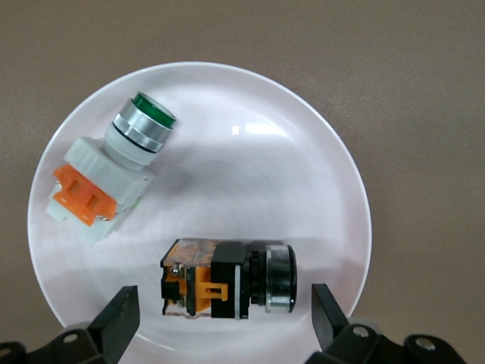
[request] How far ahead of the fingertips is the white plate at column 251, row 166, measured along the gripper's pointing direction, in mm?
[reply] That'd be 6 mm.
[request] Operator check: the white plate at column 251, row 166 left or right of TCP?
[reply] It's right for the white plate at column 251, row 166.
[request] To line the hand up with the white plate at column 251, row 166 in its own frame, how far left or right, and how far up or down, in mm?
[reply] It's 15 mm right and 69 mm up in the gripper's frame.
